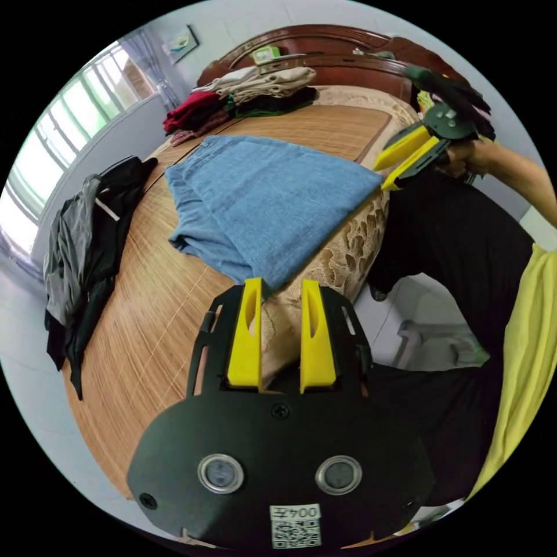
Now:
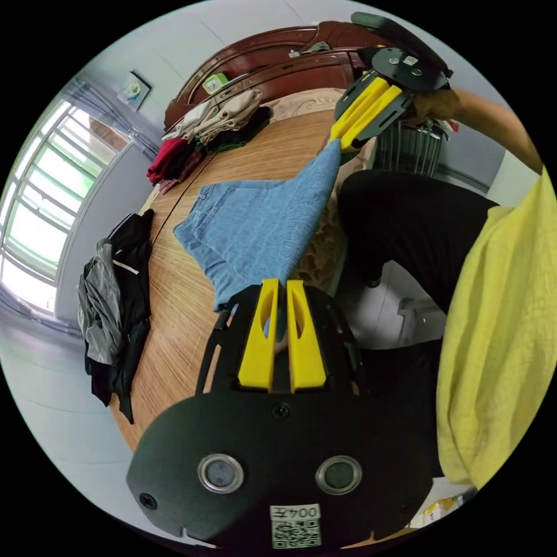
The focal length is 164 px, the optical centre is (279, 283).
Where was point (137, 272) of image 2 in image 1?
[117, 219]
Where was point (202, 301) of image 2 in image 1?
[189, 266]
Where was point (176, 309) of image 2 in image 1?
[150, 270]
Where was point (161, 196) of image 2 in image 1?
[170, 149]
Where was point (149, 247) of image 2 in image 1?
[140, 194]
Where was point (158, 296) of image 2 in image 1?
[132, 250]
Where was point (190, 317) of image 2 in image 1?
[166, 284]
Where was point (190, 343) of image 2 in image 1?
[158, 323]
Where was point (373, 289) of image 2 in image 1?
[377, 303]
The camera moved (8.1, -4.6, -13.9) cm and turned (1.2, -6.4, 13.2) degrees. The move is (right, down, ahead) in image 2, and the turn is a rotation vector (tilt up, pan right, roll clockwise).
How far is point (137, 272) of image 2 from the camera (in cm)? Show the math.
In image 1: (117, 219)
Lens distortion: too large to triangulate
Estimated depth ~ 67.4 cm
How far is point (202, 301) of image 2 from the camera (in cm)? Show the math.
In image 1: (189, 266)
Lens distortion: too large to triangulate
Estimated depth ~ 46.5 cm
